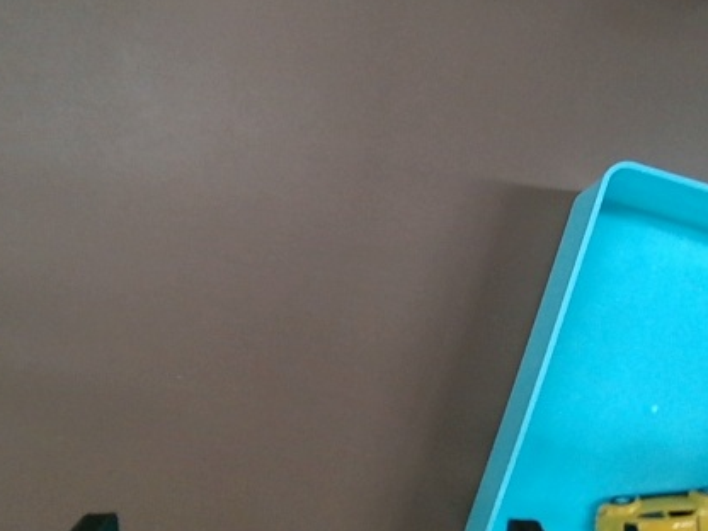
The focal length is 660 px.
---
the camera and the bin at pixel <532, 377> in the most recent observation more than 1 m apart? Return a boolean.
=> False
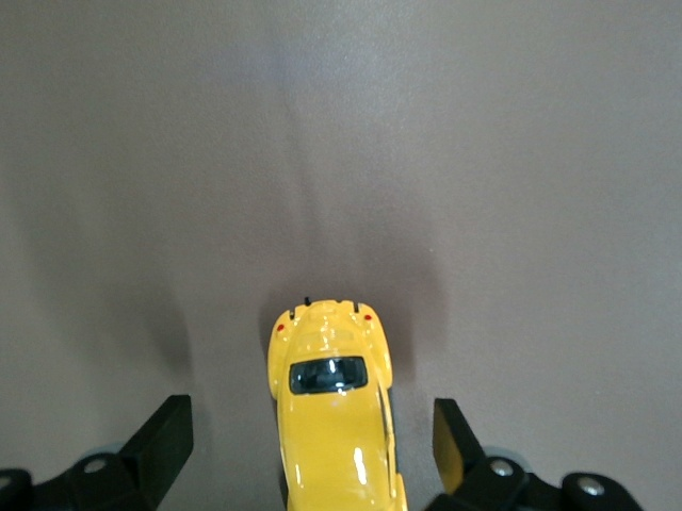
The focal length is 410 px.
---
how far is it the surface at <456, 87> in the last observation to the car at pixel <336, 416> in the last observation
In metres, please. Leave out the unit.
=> 0.134
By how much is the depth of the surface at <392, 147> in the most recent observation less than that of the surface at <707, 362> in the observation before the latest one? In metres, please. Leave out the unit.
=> 0.346
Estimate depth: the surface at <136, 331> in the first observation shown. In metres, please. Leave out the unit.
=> 0.547
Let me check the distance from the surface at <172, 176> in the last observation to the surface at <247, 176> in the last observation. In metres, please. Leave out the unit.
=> 0.030
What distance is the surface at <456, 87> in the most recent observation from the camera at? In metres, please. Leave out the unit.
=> 0.166
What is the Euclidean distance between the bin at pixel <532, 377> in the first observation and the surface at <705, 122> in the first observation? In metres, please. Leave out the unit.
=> 0.251
